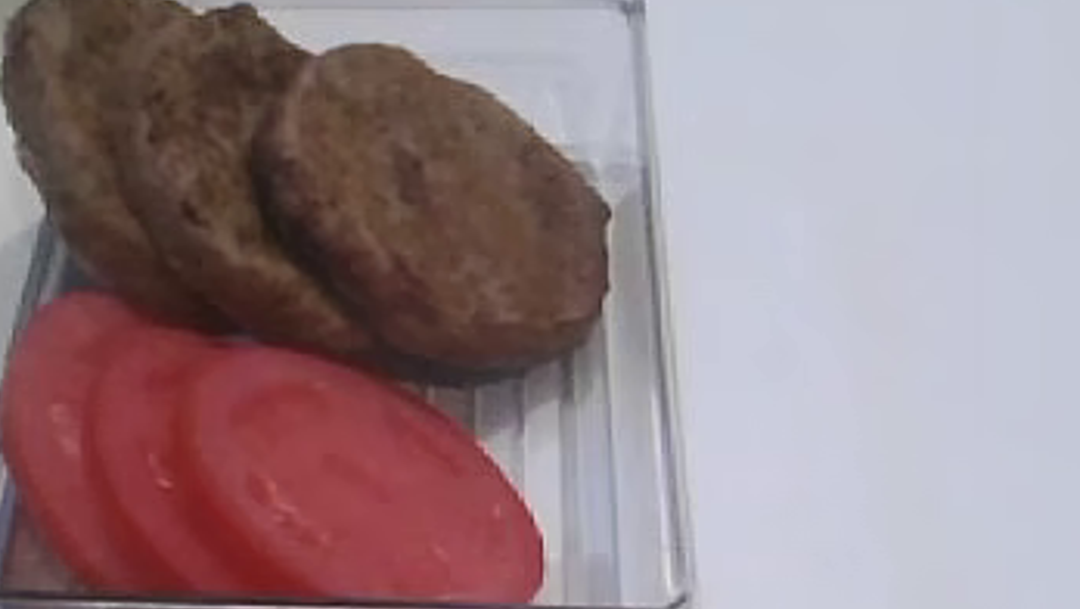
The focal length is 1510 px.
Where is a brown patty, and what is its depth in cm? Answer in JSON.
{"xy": [436, 209], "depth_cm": 34.5}
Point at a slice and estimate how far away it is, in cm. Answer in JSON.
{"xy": [355, 492], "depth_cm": 30.1}
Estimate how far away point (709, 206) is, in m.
0.399
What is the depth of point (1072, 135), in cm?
41.0
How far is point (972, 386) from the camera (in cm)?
35.7
